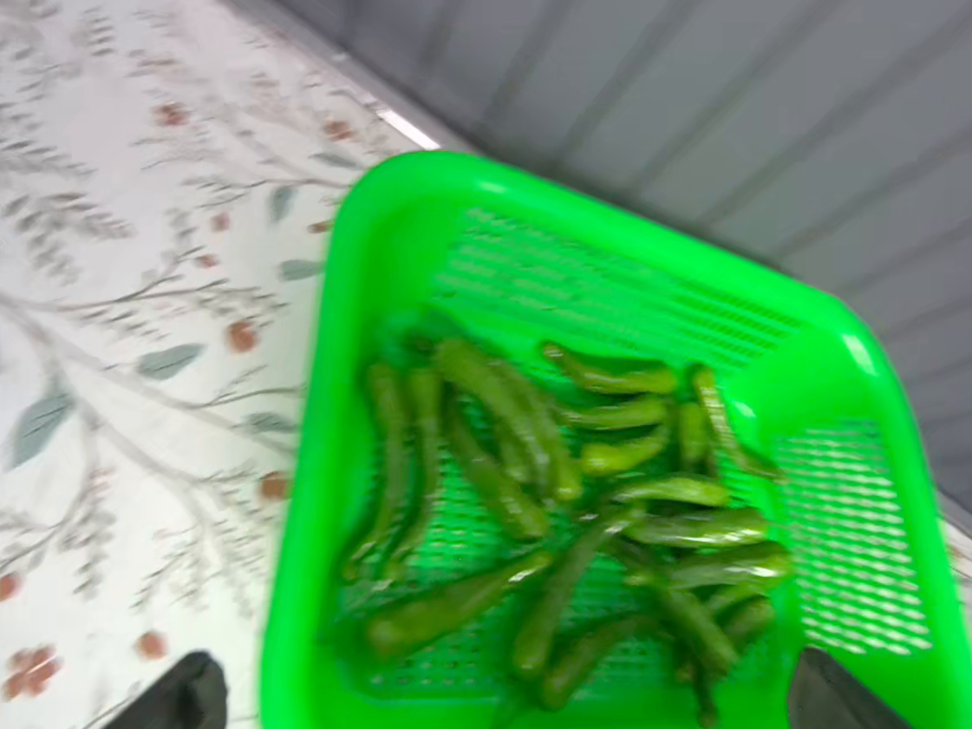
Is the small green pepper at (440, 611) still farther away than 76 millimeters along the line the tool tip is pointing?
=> yes
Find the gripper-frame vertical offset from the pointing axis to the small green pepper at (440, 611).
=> down by 136 millimeters
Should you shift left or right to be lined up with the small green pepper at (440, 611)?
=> left
